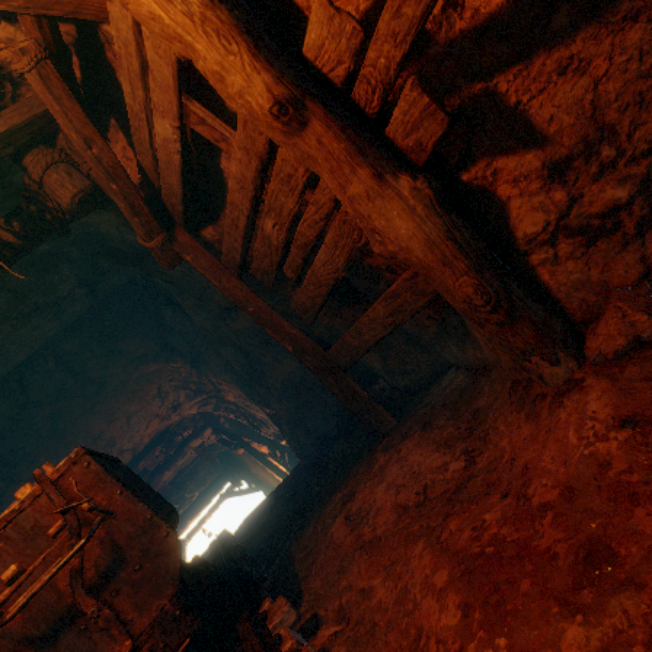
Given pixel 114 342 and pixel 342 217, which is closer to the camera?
pixel 342 217

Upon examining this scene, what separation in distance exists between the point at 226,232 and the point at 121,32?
147cm

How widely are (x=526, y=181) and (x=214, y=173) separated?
292 cm

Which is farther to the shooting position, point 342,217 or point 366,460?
point 366,460

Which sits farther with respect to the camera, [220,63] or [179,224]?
[179,224]

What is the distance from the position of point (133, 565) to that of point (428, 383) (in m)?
3.42

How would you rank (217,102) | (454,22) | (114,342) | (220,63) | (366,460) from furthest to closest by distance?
(114,342)
(366,460)
(217,102)
(220,63)
(454,22)

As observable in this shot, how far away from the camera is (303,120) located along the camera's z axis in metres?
2.09

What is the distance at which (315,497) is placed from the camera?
548 cm

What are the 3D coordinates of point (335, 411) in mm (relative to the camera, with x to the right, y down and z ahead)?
(176, 1312, 7097)

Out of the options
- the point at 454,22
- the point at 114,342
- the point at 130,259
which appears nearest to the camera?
the point at 454,22

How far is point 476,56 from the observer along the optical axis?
1.92 metres

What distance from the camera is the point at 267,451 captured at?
42.5 feet

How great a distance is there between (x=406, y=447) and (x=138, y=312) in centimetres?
722

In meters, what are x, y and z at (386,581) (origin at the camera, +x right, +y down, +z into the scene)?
(0.34, 1.42, 2.51)

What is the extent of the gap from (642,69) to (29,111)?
14.7 ft

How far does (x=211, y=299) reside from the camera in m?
6.95

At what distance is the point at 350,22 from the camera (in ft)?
6.17

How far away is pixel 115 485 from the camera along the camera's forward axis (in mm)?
2684

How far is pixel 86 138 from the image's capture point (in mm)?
3772

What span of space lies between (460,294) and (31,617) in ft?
8.61

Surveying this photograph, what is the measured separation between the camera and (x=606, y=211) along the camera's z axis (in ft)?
6.38

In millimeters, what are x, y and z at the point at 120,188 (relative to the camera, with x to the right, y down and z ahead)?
(-1664, -1121, 4060)
